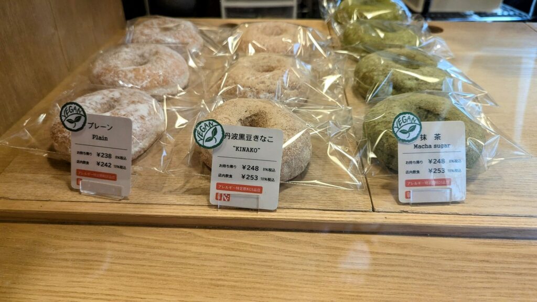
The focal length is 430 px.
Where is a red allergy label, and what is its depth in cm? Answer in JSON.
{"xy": [239, 188], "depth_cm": 29.6}
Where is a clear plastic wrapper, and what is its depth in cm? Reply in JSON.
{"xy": [297, 131], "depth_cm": 32.8}
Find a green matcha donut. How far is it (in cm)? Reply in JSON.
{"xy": [425, 113], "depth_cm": 34.4}
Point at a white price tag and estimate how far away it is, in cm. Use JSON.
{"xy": [247, 168], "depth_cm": 29.3}
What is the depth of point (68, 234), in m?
0.305
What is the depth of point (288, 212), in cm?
30.4
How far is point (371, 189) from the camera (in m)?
0.325
